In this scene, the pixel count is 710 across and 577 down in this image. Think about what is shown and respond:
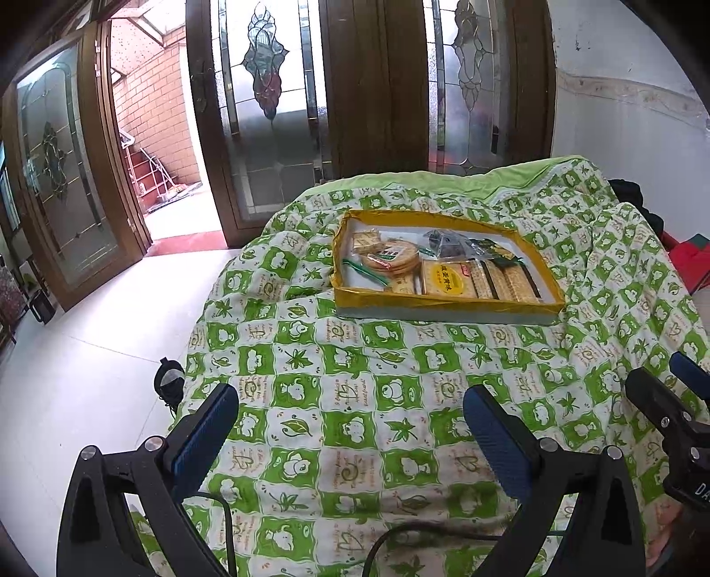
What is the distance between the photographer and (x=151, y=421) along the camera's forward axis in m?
0.640

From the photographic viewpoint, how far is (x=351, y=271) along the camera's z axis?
354 millimetres

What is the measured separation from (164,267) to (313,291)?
1.472 meters

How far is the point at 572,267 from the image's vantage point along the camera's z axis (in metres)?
0.342

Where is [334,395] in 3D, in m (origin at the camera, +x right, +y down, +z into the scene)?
(-0.015, 0.081, 0.239)

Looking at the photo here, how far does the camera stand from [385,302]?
0.280m

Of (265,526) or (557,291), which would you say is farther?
(557,291)

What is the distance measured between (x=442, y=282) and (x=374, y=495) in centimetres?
24.6

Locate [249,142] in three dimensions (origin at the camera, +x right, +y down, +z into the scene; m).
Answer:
(-0.474, -0.758, 1.035)

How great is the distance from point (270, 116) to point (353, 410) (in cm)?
122.6

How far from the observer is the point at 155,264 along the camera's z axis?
137.9 cm

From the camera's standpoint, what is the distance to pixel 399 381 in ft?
0.821

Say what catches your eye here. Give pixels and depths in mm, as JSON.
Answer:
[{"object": "quilt", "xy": [355, 400], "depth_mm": 238}, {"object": "yellow cracker pack", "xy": [444, 277], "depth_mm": 326}, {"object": "dark shoe", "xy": [169, 384], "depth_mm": 559}, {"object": "shallow yellow-rimmed tray", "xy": [444, 306], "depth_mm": 275}]

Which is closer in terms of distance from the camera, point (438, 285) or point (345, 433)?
point (345, 433)

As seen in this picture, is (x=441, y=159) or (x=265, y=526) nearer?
(x=265, y=526)

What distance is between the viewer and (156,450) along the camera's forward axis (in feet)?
0.186

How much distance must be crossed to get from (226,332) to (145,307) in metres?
1.165

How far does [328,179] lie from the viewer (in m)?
1.139
